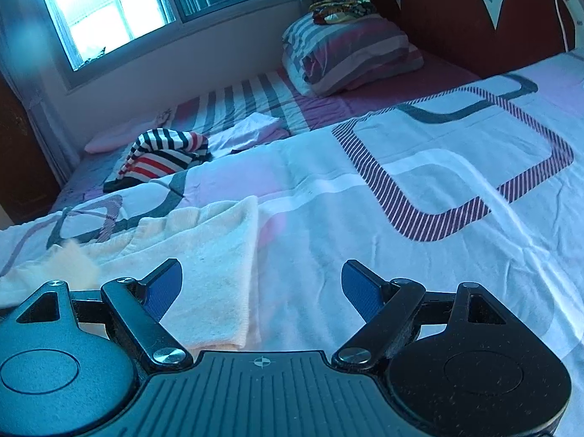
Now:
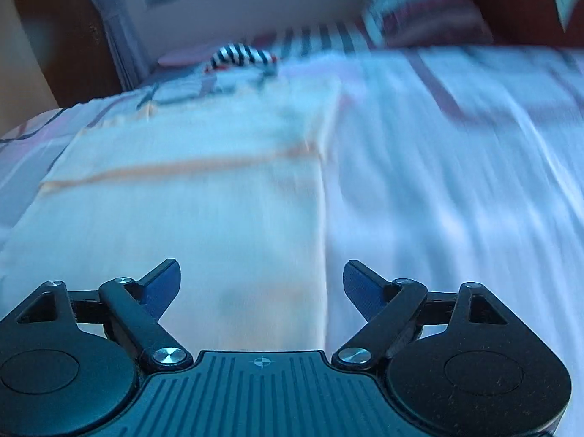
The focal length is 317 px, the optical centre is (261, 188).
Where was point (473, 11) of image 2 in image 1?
[398, 35]
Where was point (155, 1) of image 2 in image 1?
[74, 83]
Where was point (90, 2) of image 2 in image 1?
[11, 91]
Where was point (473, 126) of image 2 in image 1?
[436, 240]
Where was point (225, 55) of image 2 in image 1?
[144, 144]
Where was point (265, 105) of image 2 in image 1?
[171, 251]
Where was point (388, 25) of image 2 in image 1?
[310, 70]
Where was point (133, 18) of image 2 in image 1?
[55, 103]
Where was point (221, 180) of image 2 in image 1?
hidden
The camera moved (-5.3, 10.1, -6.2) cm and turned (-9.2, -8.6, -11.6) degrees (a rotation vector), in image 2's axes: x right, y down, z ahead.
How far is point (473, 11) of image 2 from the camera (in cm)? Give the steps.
Match in image 1: (398, 35)
Lens distortion: too large to triangulate
Depth ≈ 92.6 cm
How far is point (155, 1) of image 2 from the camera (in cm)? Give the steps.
Match in image 1: (74, 83)
Lens distortion: too large to triangulate
Depth ≈ 178.7 cm
